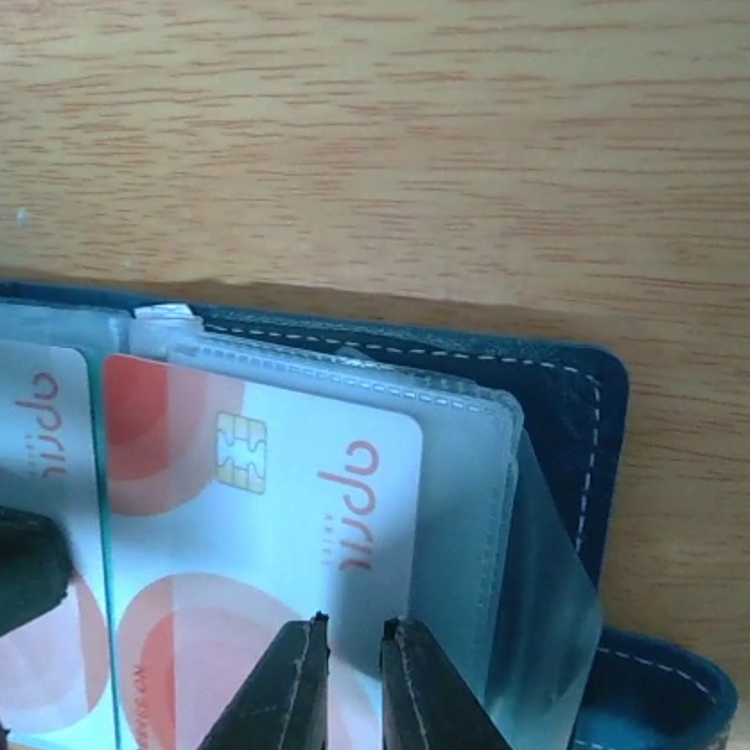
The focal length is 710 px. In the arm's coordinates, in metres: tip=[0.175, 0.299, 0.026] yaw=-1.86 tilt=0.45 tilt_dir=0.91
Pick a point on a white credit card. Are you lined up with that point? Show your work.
White credit card: pixel (266, 501)
Where the gripper would land: (364, 644)
Gap right in the image ≈ -0.015 m
Gap up in the image ≈ 0.019 m
Image right, in the arm's axes = (cos(yaw), sin(yaw)) = (cos(-1.86), sin(-1.86)) = (-0.285, -0.958)
Image up, in the arm's axes = (-sin(yaw), cos(yaw)) = (0.958, -0.285)
Move = gap right · image right + gap up · image up = -0.015 · (-0.285, -0.958) + 0.019 · (0.958, -0.285) = (0.022, 0.009) m
New position = tip + move = (0.175, 0.299) + (0.022, 0.009) = (0.197, 0.308) m
Distance to move = √(0.022² + 0.009²) = 0.024 m
Lined up (within 0.02 m)? 0.024 ≥ 0.02, so no
